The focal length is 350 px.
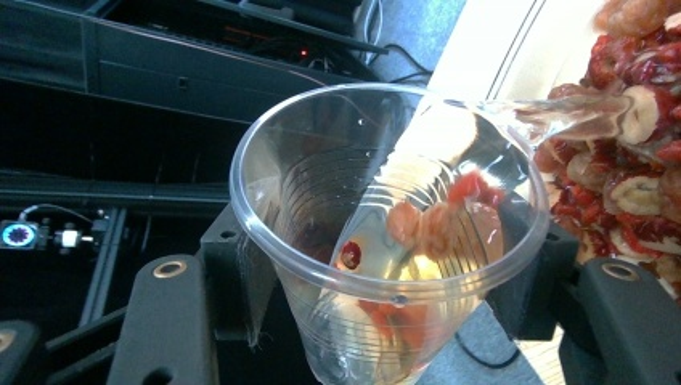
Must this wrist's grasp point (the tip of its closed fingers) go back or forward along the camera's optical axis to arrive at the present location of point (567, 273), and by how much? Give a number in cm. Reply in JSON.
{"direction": "back", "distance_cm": 3.7}

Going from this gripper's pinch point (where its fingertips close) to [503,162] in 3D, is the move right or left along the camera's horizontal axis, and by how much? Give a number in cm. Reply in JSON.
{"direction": "right", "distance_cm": 3.4}

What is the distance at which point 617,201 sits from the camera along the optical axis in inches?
4.05

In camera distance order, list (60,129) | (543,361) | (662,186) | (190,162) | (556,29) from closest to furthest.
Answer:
(662,186) < (556,29) < (543,361) < (60,129) < (190,162)

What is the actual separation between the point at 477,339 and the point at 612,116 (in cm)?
115.3

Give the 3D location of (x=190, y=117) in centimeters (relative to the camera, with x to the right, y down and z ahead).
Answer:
(-45.2, -22.6, 104.5)

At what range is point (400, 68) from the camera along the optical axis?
1.59 metres

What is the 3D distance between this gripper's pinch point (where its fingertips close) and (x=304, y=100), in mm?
42

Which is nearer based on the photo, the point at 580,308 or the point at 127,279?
the point at 580,308

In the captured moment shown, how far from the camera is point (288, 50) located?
5.526 ft

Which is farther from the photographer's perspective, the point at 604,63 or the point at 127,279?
the point at 127,279

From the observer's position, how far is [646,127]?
92 millimetres

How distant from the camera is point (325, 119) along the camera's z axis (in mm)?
114

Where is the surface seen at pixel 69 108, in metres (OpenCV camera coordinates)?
(-0.705, -0.221, 0.900)

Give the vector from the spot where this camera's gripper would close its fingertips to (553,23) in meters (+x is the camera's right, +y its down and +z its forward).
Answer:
(0.073, -0.074, 0.021)

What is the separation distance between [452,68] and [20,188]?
1132 mm

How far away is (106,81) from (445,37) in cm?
122.3

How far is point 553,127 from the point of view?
0.10 m

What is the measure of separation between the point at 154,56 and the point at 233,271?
1268 mm

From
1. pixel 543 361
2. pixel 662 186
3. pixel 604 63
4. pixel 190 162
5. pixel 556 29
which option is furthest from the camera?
pixel 190 162

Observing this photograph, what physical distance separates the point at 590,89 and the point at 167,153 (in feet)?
3.77

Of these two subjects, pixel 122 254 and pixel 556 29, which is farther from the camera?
pixel 122 254

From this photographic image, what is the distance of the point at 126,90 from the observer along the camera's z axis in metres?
1.20

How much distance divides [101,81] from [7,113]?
1.099 feet

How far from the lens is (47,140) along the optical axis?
934 mm

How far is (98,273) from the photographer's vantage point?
0.89 meters

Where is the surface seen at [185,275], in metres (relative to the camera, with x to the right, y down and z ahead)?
(-0.031, 0.016, 0.069)
